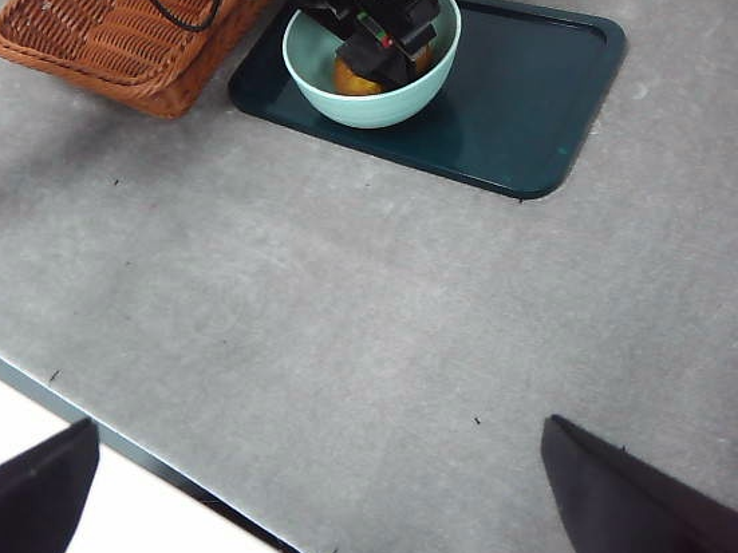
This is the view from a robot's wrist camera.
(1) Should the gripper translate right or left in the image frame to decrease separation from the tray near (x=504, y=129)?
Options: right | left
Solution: right
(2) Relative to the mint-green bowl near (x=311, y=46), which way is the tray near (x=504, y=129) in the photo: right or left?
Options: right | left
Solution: right
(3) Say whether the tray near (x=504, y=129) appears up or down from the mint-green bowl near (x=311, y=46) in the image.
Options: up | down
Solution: down
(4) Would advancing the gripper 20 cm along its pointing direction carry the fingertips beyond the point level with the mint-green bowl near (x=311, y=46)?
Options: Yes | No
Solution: No
